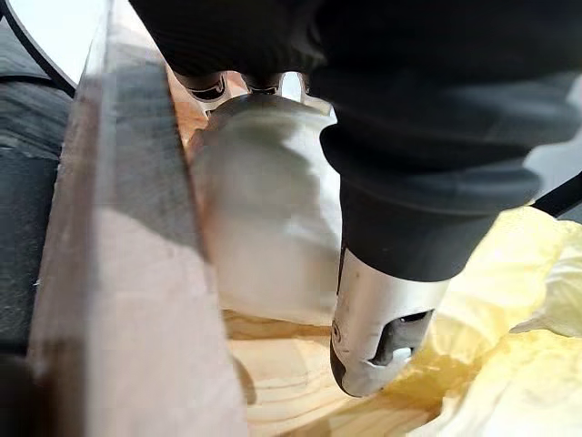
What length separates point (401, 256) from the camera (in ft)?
0.208

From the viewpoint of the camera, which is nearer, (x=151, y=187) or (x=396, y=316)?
(x=396, y=316)

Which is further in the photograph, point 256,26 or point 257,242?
point 257,242

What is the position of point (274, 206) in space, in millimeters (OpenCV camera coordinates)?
(-8, -7, 91)

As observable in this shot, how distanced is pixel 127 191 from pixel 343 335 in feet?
0.246

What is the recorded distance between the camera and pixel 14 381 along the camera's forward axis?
0.063 m

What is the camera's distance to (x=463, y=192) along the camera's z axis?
5.3cm

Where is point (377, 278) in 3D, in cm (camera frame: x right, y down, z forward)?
(1.9, 1.2, 6.5)

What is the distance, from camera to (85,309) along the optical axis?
61 millimetres

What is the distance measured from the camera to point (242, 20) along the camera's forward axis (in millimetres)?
63

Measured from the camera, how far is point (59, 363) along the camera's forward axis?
61 mm

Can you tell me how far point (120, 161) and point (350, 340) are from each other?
3.43 inches

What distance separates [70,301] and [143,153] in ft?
0.165

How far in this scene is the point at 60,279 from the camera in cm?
7.6

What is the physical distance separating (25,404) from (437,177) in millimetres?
103

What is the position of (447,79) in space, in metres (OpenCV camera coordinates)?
(0.024, -0.024, 0.045)

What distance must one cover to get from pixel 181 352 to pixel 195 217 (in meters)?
0.042

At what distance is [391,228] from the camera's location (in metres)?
0.062

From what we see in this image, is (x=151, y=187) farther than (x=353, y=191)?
Yes

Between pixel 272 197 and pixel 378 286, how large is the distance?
46 mm

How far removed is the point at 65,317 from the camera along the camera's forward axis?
0.066 metres
